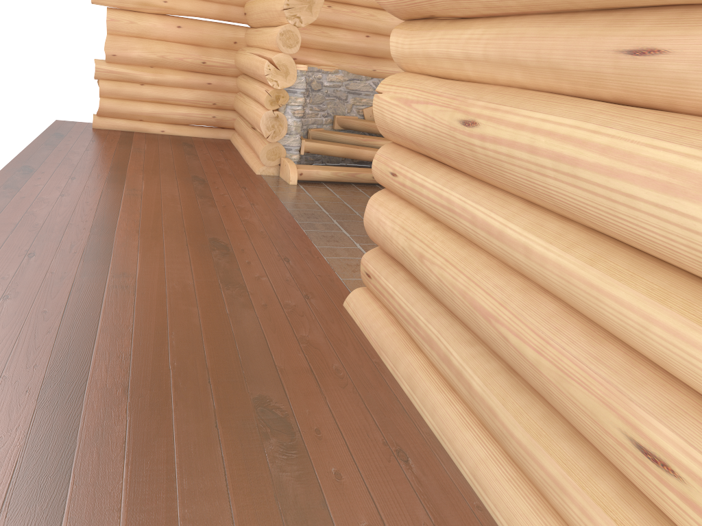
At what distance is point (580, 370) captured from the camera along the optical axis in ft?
6.78

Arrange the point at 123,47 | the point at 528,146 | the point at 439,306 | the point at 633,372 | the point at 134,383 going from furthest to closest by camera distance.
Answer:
1. the point at 123,47
2. the point at 439,306
3. the point at 134,383
4. the point at 528,146
5. the point at 633,372

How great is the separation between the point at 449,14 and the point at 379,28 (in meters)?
6.38

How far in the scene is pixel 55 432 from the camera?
2.61m

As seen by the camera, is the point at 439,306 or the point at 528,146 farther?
the point at 439,306

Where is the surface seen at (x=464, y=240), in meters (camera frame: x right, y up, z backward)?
(0.57, 0.12, -3.06)

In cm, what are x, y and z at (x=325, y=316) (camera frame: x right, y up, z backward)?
(-17, -36, -412)

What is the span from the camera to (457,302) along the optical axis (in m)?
2.84

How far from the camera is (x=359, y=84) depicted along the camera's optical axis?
9669 mm

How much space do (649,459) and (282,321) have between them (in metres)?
2.56

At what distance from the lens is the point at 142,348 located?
339 centimetres

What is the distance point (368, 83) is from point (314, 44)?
1.09m

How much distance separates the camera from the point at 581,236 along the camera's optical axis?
2.21 meters

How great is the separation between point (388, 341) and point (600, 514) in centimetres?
178

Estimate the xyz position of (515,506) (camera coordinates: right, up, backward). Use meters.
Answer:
(0.64, -0.95, -2.37)

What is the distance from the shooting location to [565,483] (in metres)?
2.15

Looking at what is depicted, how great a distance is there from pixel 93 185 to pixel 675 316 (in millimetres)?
6295

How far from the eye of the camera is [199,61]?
10.4 m

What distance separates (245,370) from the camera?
10.8ft

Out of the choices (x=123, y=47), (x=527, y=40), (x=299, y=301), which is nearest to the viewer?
(x=527, y=40)

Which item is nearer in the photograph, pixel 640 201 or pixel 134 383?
pixel 640 201

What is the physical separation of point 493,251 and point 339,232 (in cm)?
352

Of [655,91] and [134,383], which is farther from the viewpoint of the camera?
[134,383]
